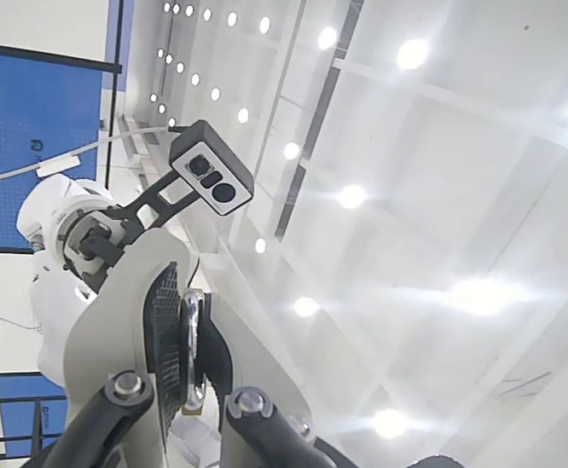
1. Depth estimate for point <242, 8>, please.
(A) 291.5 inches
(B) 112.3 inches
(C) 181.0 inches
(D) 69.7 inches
A
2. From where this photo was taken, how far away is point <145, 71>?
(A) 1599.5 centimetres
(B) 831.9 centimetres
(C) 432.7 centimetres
B
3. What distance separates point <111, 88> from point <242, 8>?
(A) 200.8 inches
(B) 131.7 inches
A
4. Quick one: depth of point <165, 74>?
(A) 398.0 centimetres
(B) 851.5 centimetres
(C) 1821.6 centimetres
B
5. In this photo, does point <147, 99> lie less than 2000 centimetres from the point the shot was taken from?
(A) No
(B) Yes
B
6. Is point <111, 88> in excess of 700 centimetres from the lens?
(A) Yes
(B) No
B
